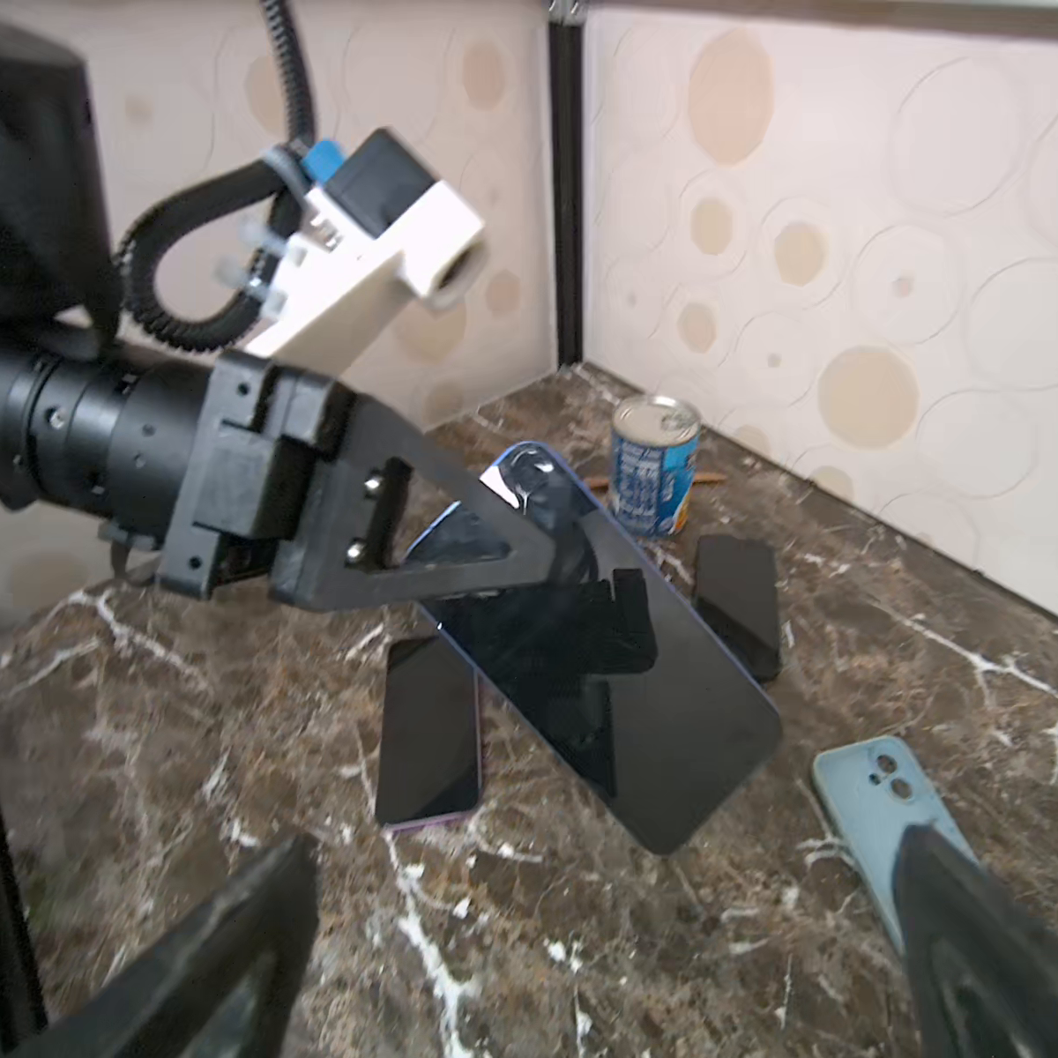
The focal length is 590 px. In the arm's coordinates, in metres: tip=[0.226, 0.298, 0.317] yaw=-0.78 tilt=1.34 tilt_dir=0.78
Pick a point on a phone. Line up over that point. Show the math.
Phone: pixel (431, 707)
Spot straight below the gripper: below the picture
Gap right in the picture ~ -0.122 m
Gap up in the picture ~ 0.226 m
Picture right, in the arm's axes = (cos(yaw), sin(yaw)) = (cos(-0.78), sin(-0.78)) = (0.711, -0.703)
Picture up, in the arm's axes = (-sin(yaw), cos(yaw)) = (0.703, 0.711)
Move = gap right * picture right + gap up * picture up = -0.122 * (0.711, -0.703) + 0.226 * (0.703, 0.711) = (0.072, 0.246) m
Goal = tip + move = (0.226, 0.298) + (0.072, 0.246) = (0.298, 0.544) m
Distance to move = sqrt(0.072**2 + 0.246**2) = 0.256 m
Lined up to begin with (within 0.02 m)? 0.256 >= 0.02, so no
